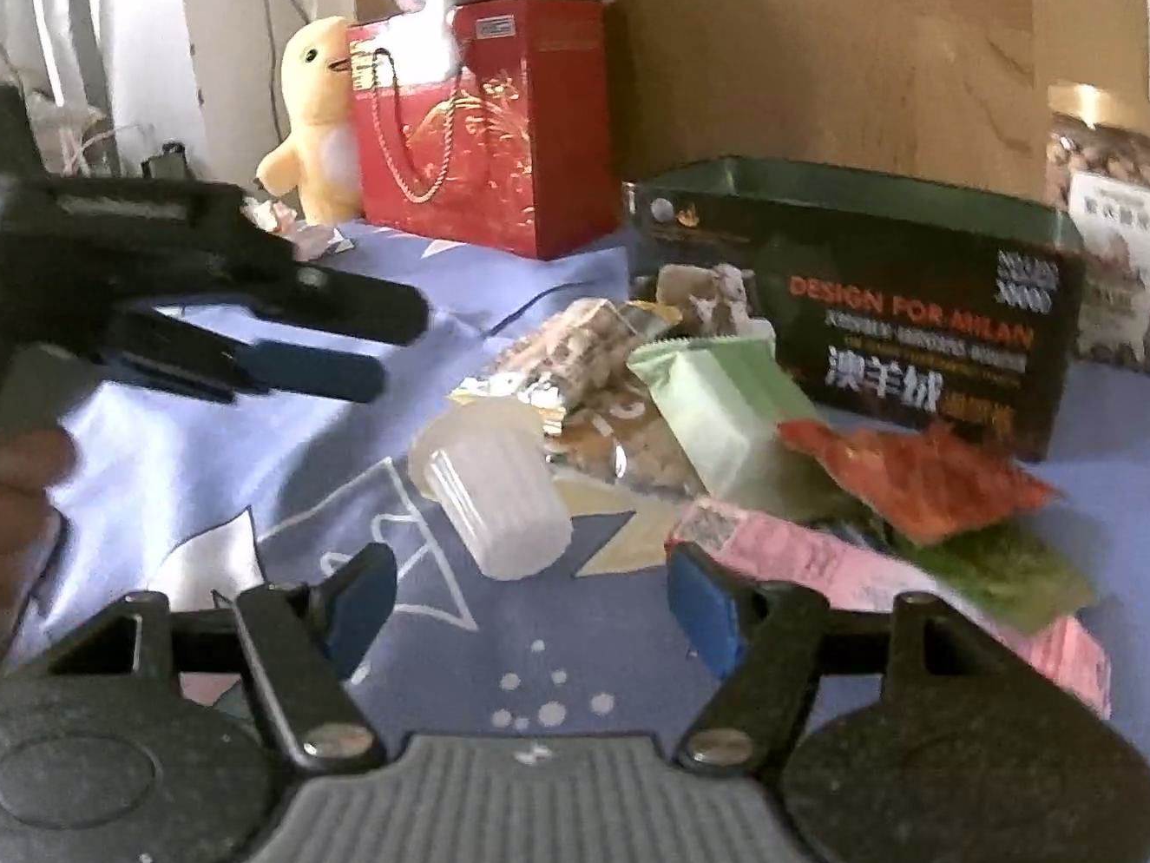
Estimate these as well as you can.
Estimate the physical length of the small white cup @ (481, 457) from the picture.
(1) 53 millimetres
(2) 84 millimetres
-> (1) 53 millimetres
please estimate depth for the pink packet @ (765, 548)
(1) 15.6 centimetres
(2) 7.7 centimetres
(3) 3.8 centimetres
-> (1) 15.6 centimetres
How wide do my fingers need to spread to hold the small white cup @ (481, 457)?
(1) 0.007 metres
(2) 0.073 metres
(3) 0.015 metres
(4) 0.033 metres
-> (4) 0.033 metres
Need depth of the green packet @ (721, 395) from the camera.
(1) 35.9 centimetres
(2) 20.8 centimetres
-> (2) 20.8 centimetres
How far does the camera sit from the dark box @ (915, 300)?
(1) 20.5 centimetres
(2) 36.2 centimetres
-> (1) 20.5 centimetres
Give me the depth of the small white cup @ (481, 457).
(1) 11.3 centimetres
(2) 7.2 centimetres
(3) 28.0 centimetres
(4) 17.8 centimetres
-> (4) 17.8 centimetres
